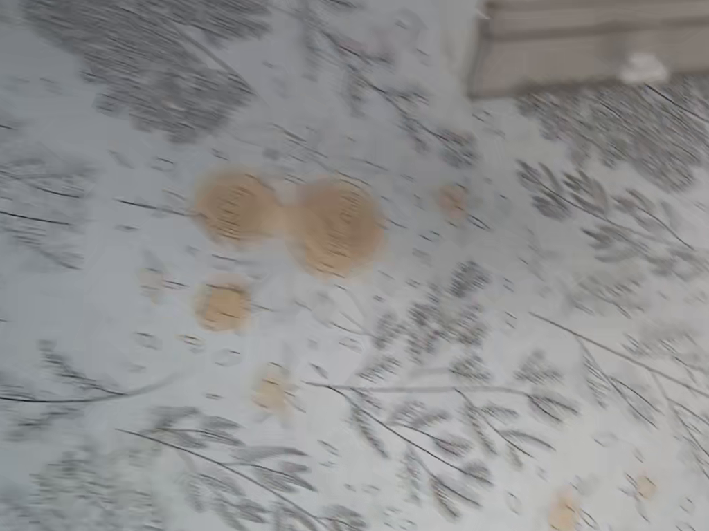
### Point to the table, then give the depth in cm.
(84, 257), 21.5 cm

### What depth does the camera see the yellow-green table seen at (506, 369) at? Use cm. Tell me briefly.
I can't tell, because I don't see any yellow-green table.

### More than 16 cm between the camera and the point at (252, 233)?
yes

